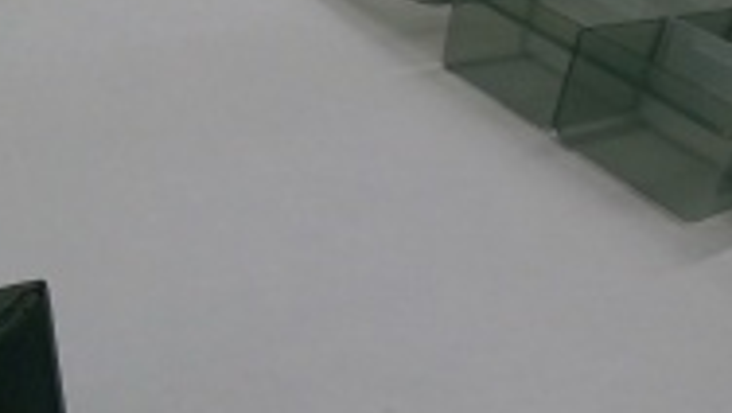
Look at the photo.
**Question:** Compare the depth of point x=609, y=395 and point x=282, y=118; which is closer to the camera?
**Answer:** Point x=609, y=395.

**Question:** Measure point x=157, y=83 to point x=118, y=60, straight line.
**Answer:** approx 21 mm

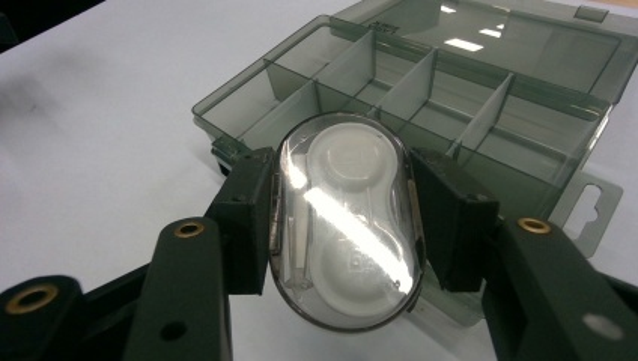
**Question:** Compare the depth of point x=566, y=131 and point x=205, y=152; which is closer to the camera?
**Answer:** Point x=566, y=131.

**Question:** Measure point x=178, y=155 to point x=205, y=152, straight line.
**Answer:** approx 21 mm

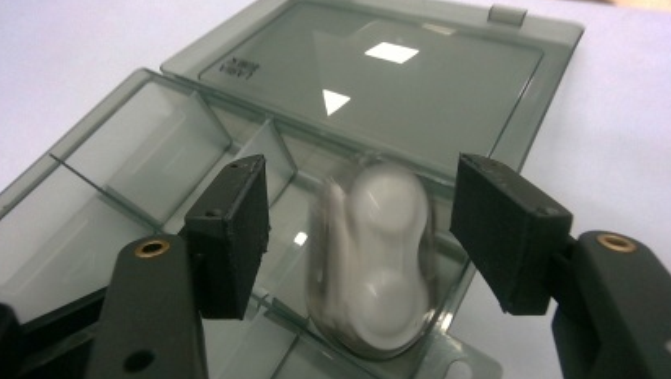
**Question:** Compare the depth of point x=621, y=87 and point x=289, y=342; which is closer to the camera?
**Answer:** Point x=289, y=342.

**Question:** Measure point x=621, y=87 to point x=613, y=49, straight line.
**Answer:** approx 29 mm

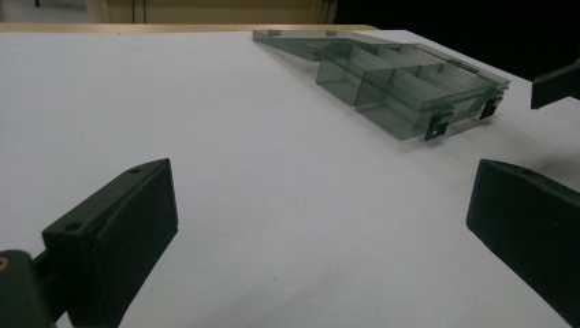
**Question:** Compare the depth of point x=209, y=82 and point x=257, y=168; which is closer to the camera?
**Answer:** Point x=257, y=168.

**Question:** Measure point x=144, y=202 to point x=209, y=82, straight line.
**Answer:** approx 240 mm

